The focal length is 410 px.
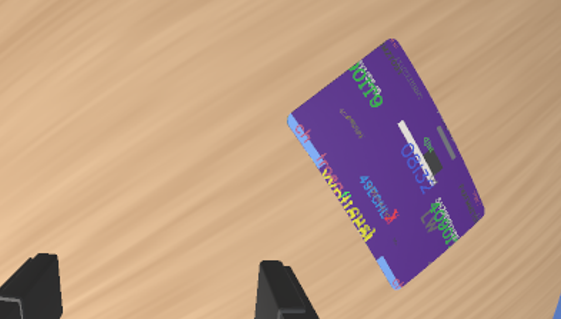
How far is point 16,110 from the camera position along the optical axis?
4.91 inches

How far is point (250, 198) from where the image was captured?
147mm

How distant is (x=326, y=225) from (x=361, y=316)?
0.148 ft

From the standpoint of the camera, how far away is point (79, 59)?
0.419 ft

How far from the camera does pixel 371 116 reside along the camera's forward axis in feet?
0.498

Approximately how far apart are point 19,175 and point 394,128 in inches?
5.52

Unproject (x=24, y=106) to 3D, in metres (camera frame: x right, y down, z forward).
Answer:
(-0.089, -0.020, 0.125)

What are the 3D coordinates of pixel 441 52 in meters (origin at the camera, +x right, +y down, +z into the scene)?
(0.066, -0.042, 0.156)

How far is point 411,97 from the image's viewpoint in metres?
0.154

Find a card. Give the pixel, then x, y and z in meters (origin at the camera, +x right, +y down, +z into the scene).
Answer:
(390, 162), at (0.042, 0.001, 0.156)

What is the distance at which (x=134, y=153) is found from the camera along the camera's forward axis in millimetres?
136

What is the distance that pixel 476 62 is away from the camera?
16.0cm

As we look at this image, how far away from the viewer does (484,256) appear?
17.4 centimetres
